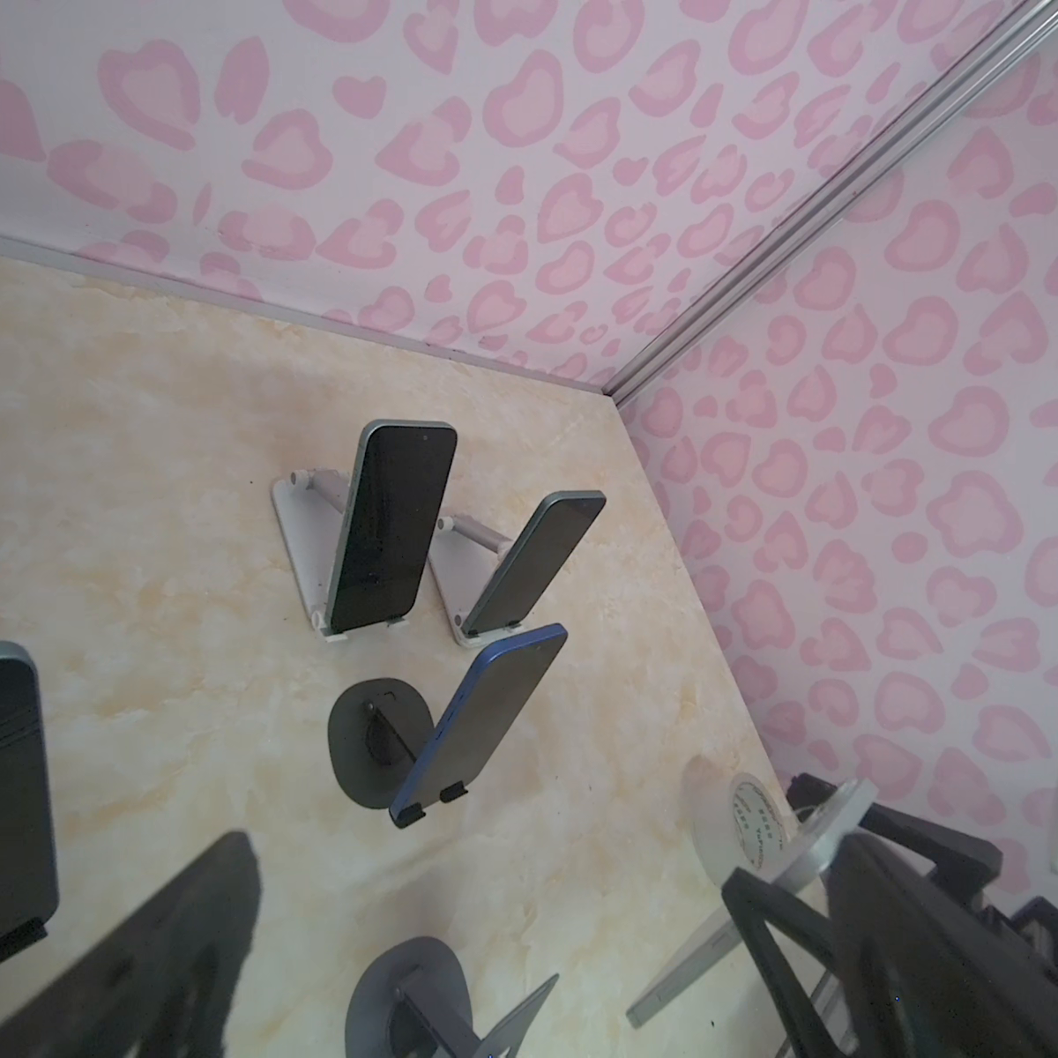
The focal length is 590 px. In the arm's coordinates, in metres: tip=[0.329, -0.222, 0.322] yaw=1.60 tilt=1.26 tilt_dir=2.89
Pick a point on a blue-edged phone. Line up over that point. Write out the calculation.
Blue-edged phone: pixel (508, 670)
Spot straight below the gripper: (116, 985)
Gap right in the image ≈ 0.110 m
Gap up in the image ≈ 0.129 m
Image right, in the arm's axes = (cos(yaw), sin(yaw)) = (cos(1.60), sin(1.60)) = (-0.029, 1.000)
Image up, in the arm's axes = (-sin(yaw), cos(yaw)) = (-1.000, -0.029)
Move = gap right · image right + gap up · image up = 0.110 · (-0.029, 1.000) + 0.129 · (-1.000, -0.029) = (-0.132, 0.106) m
Goal = tip + move = (0.329, -0.222) + (-0.132, 0.106) = (0.197, -0.116) m
Distance to move = √((-0.132)² + 0.106²) = 0.169 m
Lined up to begin with (within 0.02 m)? 0.169 ≥ 0.02, so no
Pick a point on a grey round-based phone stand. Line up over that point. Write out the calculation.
Grey round-based phone stand: pixel (379, 714)
Spot straight below the gripper: (116, 985)
Gap right in the image ≈ 0.101 m
Gap up in the image ≈ 0.148 m
Image right, in the arm's axes = (cos(yaw), sin(yaw)) = (cos(1.60), sin(1.60)) = (-0.029, 1.000)
Image up, in the arm's axes = (-sin(yaw), cos(yaw)) = (-1.000, -0.029)
Move = gap right · image right + gap up · image up = 0.101 · (-0.029, 1.000) + 0.148 · (-1.000, -0.029) = (-0.151, 0.097) m
Goal = tip + move = (0.329, -0.222) + (-0.151, 0.097) = (0.178, -0.125) m
Distance to move = √((-0.151)² + 0.097²) = 0.179 m
Lined up to begin with (within 0.02 m)? 0.179 ≥ 0.02, so no
